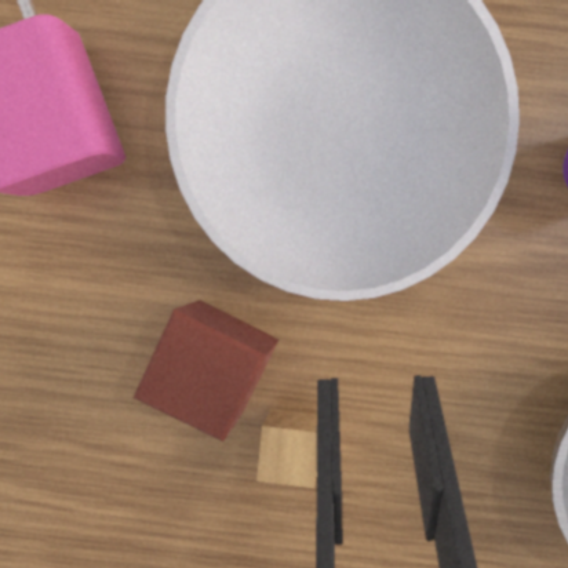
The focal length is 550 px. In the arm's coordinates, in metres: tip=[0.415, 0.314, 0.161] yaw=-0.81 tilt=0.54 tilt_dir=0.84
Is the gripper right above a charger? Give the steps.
Charger: pixel (31, 102)
Where the gripper would land: (369, 353)
Offset right in the image ≈ -0.104 m
Offset up in the image ≈ 0.085 m
Image right, in the arm's axes = (cos(yaw), sin(yaw)) = (cos(-0.81), sin(-0.81)) = (0.689, -0.724)
Image up, in the arm's axes = (-sin(yaw), cos(yaw)) = (0.724, 0.689)
Move = offset right × image right + offset up × image up = -0.104 × (0.689, -0.724) + 0.085 × (0.724, 0.689) = (-0.010, 0.134) m
New position = tip + move = (0.415, 0.314) + (-0.010, 0.134) = (0.405, 0.448) m
Distance to move = √((-0.010)² + 0.134²) = 0.134 m
Lined up (within 0.02 m)? 0.134 ≥ 0.02, so no
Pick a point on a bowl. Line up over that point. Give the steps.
Bowl: pixel (342, 137)
Where the gripper would land: (369, 353)
Offset right in the image ≈ -0.008 m
Offset up in the image ≈ 0.076 m
Image right, in the arm's axes = (cos(yaw), sin(yaw)) = (cos(-0.81), sin(-0.81)) = (0.689, -0.724)
Image up, in the arm's axes = (-sin(yaw), cos(yaw)) = (0.724, 0.689)
Move = offset right × image right + offset up × image up = -0.008 × (0.689, -0.724) + 0.076 × (0.724, 0.689) = (0.050, 0.058) m
New position = tip + move = (0.415, 0.314) + (0.050, 0.058) = (0.465, 0.372) m
Distance to move = √(0.050² + 0.058²) = 0.077 m
Lined up to begin with (within 0.02 m)? 0.077 ≥ 0.02, so no
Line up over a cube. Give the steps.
Cube: pixel (288, 448)
Where the gripper would land: (369, 353)
Offset right in the image ≈ -0.028 m
Offset up in the image ≈ -0.030 m
Image right, in the arm's axes = (cos(yaw), sin(yaw)) = (cos(-0.81), sin(-0.81)) = (0.689, -0.724)
Image up, in the arm's axes = (-sin(yaw), cos(yaw)) = (0.724, 0.689)
Move = offset right × image right + offset up × image up = -0.028 × (0.689, -0.724) + (-0.030) × (0.724, 0.689) = (-0.041, 0.000) m
New position = tip + move = (0.415, 0.314) + (-0.041, 0.000) = (0.374, 0.314) m
Distance to move = √((-0.041)² + 0.000²) = 0.041 m
Lined up to begin with (within 0.02 m)? 0.041 ≥ 0.02, so no
